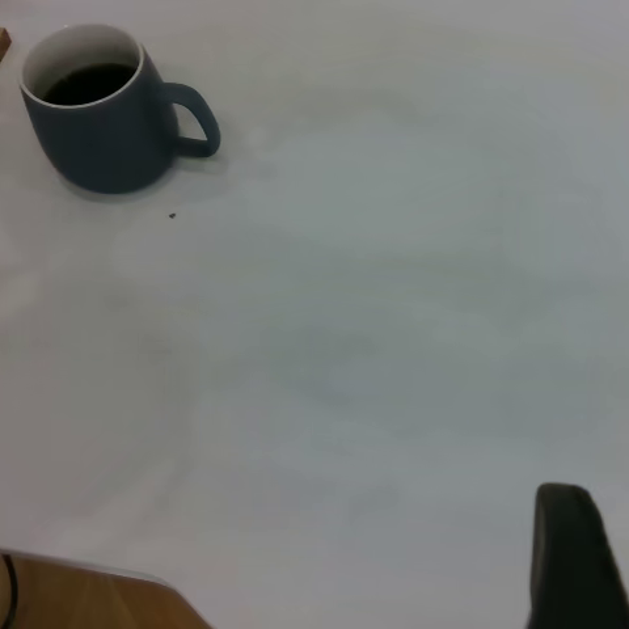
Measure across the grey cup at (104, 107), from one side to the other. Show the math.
Real span ~ 9.7 cm
Opposite edges: (38, 140), (162, 80)
Span in pixels = sqrt((162 - 38)**2 + (140 - 80)**2) = 138 px
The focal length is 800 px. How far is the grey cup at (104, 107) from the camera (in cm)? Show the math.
Depth = focal length * real span / span in pixels = 800 * 9.7 / 138 = 56.2 cm
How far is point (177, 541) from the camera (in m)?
0.464
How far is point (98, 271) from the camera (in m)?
0.557
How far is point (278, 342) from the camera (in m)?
0.532
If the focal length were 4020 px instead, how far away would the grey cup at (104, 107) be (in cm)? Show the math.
Depth = focal length * real span / span in pixels = 4020 * 9.7 / 138 = 282.6 cm
